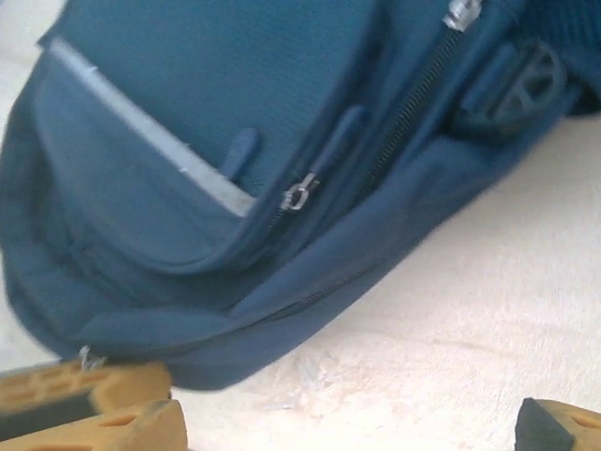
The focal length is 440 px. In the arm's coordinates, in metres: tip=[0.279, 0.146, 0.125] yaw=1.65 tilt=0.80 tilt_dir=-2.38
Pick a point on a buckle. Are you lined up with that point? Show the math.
Buckle: at (522, 80)
Going straight down, the gripper lands at: (496, 369)
Gap right in the picture ≈ 0.028 m
Gap up in the picture ≈ 0.093 m
Picture right, in the arm's axes = (cos(yaw), sin(yaw)) = (cos(1.65), sin(1.65)) = (-0.079, 0.997)
Picture up, in the arm's axes = (-sin(yaw), cos(yaw)) = (-0.997, -0.079)
Move = gap right * picture right + gap up * picture up = 0.028 * (-0.079, 0.997) + 0.093 * (-0.997, -0.079) = (-0.095, 0.021) m
Target = tip + move = (0.279, 0.146) + (-0.095, 0.021) = (0.184, 0.167) m
Distance to move = sqrt((-0.095)^2 + 0.021^2) = 0.097 m
Lined up (within 0.02 m)? 0.097 >= 0.02, so no
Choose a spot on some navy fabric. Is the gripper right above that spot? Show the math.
Navy fabric: at (220, 320)
Going straight down, the gripper lands at: (496, 369)
Gap right in the picture ≈ -0.078 m
Gap up in the picture ≈ 0.020 m
Picture right, in the arm's axes = (cos(yaw), sin(yaw)) = (cos(1.65), sin(1.65)) = (-0.079, 0.997)
Picture up, in the arm's axes = (-sin(yaw), cos(yaw)) = (-0.997, -0.079)
Move = gap right * picture right + gap up * picture up = -0.078 * (-0.079, 0.997) + 0.020 * (-0.997, -0.079) = (-0.014, -0.079) m
Target = tip + move = (0.279, 0.146) + (-0.014, -0.079) = (0.265, 0.067) m
Distance to move = sqrt((-0.014)^2 + (-0.079)^2) = 0.080 m
Lined up (within 0.02 m)? 0.080 >= 0.02, so no
